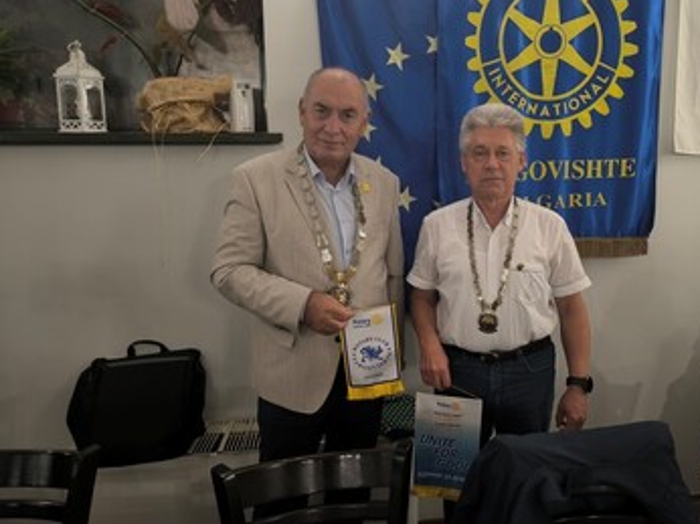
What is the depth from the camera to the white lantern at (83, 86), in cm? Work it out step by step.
Edge pixels: (76, 39), (82, 133)
Actual size across the view ≈ 33.6 cm
Size in pixels = √((82 − 76)² + (133 − 39)²) = 94 px
Focal length ≈ 540 px
Depth = focal length × actual size ÷ size in pixels = 540 × 33.6 ÷ 94 = 193.0 cm
